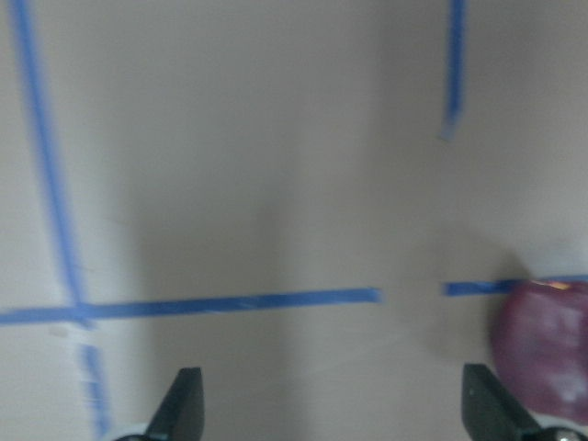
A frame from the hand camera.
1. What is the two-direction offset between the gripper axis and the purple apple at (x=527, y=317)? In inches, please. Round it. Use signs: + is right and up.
(+6, -1)
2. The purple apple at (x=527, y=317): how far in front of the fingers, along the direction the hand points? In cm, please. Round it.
13
